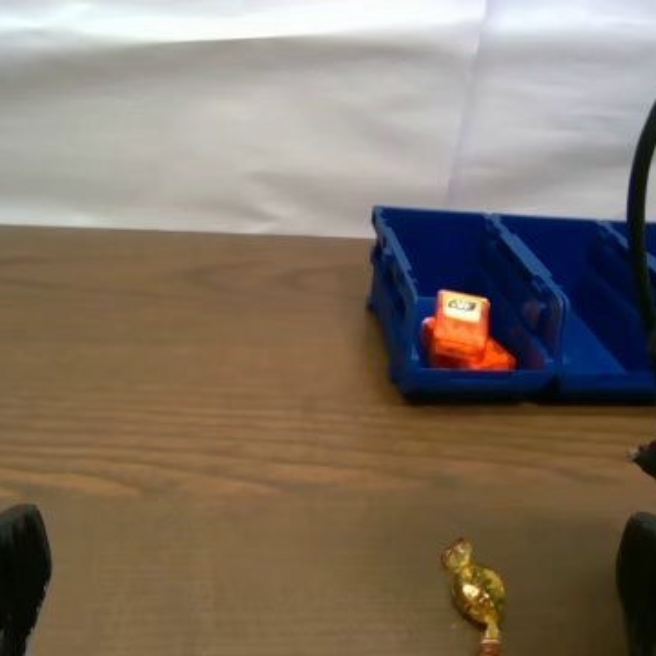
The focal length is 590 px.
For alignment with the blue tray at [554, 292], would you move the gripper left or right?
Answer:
That's right.
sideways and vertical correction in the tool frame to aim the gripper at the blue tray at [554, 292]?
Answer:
You'd move 0.130 meters right and 0.072 meters down.
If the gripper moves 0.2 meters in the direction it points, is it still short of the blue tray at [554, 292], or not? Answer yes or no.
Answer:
yes
